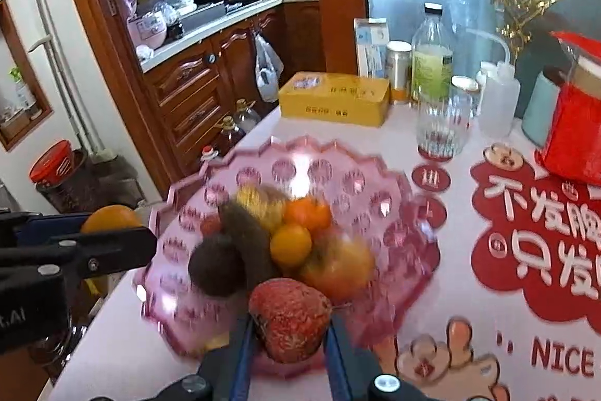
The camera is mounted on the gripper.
If the orange at pixel (112, 217) is towed to the left on screen, is it being pulled toward the red strawberry-shaped fruit at pixel (289, 317)?
no

If you listed the objects in the order a Hebrew reader scans a line, which comes last, the red strawberry-shaped fruit at pixel (289, 317) or the orange at pixel (112, 217)?
the orange

Which is safer from a crop that removes the bottom part of the photo, the orange at pixel (112, 217) or the red strawberry-shaped fruit at pixel (289, 317)?
the orange

